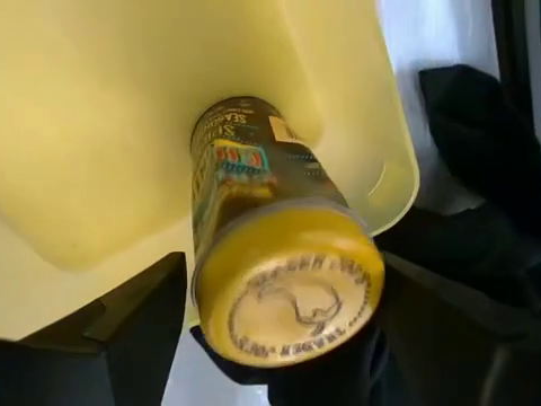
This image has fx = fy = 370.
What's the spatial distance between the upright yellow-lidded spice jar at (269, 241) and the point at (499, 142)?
6.5 in.

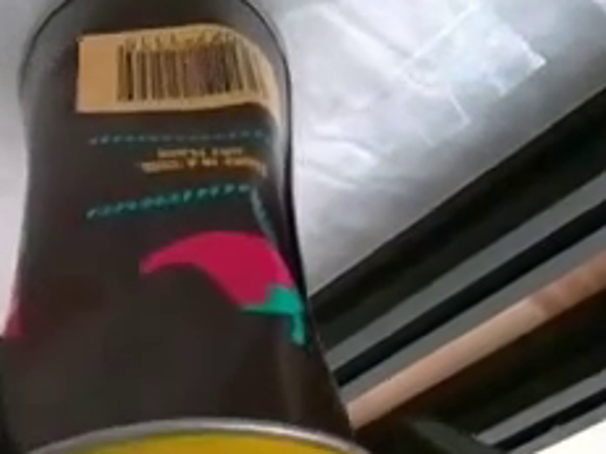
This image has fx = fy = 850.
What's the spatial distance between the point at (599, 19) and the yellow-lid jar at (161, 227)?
4.1 in.

